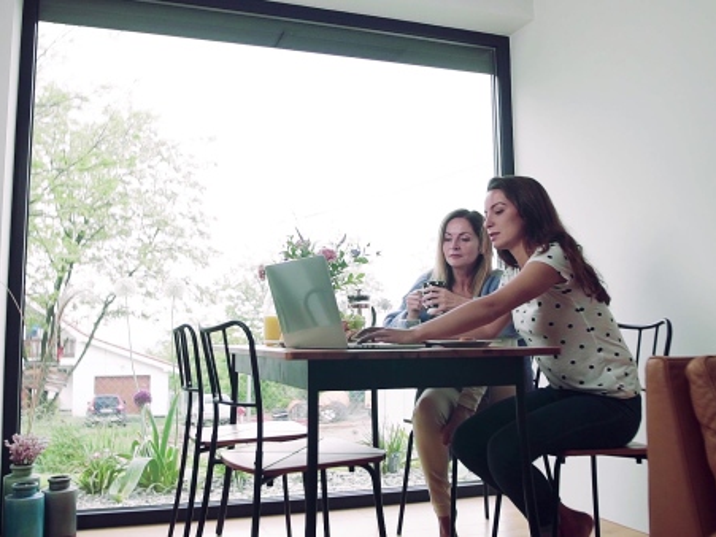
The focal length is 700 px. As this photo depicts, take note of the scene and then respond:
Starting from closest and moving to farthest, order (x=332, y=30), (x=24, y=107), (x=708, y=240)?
(x=708, y=240)
(x=24, y=107)
(x=332, y=30)

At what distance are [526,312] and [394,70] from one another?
206 cm

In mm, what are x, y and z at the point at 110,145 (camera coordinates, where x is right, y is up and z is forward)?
(-1132, 562, 3147)

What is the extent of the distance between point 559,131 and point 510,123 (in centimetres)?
46

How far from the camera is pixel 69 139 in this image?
3094mm

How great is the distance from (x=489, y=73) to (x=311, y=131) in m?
1.11

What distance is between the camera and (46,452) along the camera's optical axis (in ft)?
9.54

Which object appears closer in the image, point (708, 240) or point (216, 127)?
point (708, 240)

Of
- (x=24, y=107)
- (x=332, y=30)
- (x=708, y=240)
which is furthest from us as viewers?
(x=332, y=30)

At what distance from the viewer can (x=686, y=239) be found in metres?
2.66

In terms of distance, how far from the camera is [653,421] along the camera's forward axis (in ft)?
4.86

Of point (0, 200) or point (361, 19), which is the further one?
point (361, 19)

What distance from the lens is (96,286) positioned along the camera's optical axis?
306 cm

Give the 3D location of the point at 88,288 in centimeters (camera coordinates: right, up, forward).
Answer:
(-120, -9, 305)

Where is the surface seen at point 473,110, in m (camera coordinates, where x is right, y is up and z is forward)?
(0.65, 0.88, 3.90)

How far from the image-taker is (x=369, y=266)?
354cm

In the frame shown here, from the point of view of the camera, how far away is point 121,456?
119 inches

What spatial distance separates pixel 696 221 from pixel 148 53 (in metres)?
2.50

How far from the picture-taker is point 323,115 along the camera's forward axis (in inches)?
141

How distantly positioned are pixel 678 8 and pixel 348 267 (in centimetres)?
167

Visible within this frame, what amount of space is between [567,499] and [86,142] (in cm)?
279

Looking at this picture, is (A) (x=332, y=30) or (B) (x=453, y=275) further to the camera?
(A) (x=332, y=30)

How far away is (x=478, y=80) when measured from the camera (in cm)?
392
